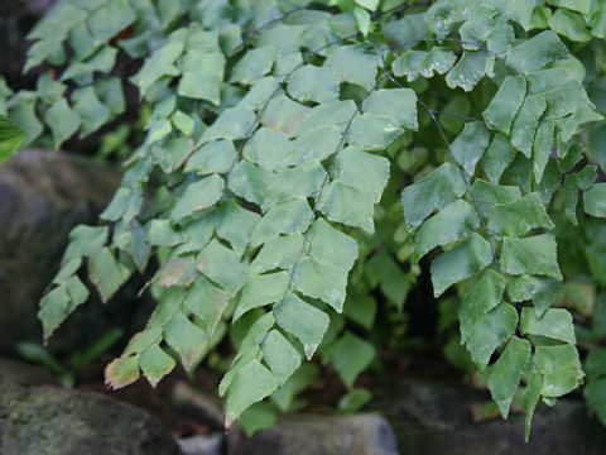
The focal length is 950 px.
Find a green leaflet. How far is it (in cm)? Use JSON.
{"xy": [508, 373], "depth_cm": 35.8}
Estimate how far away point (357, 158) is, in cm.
37.3
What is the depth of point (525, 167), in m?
0.393
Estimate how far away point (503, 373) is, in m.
0.359
